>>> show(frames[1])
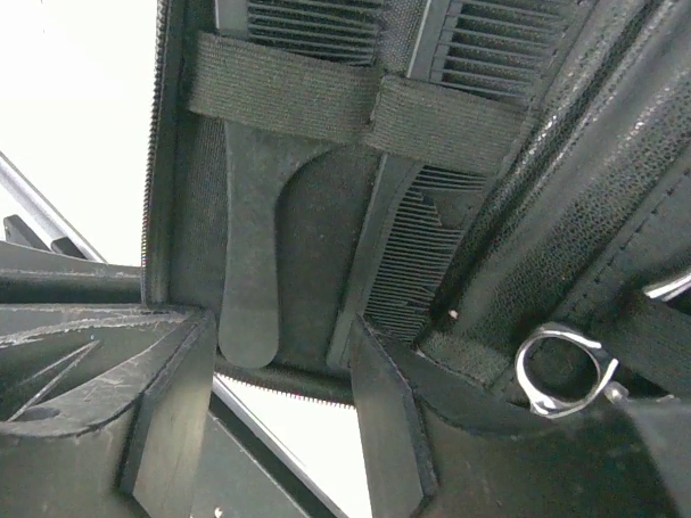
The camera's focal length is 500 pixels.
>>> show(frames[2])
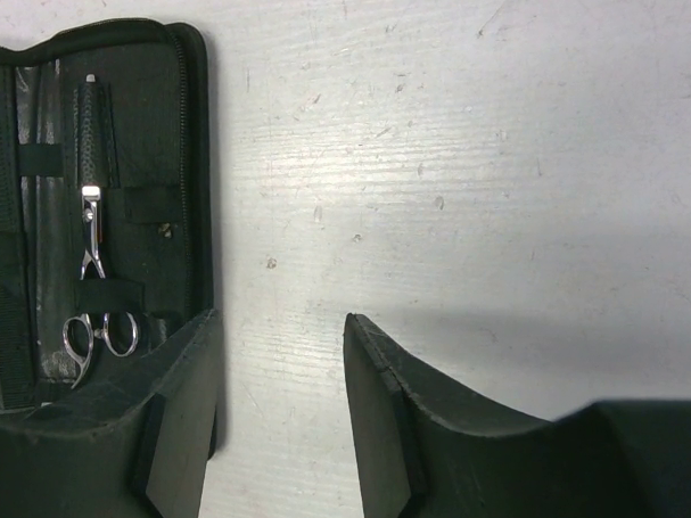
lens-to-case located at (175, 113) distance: 22.7 cm.
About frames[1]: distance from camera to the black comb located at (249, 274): 15.6 cm.
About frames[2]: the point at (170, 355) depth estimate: 10.1 cm.
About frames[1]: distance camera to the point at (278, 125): 12.7 cm.
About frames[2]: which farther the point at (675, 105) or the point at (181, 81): The point at (181, 81).
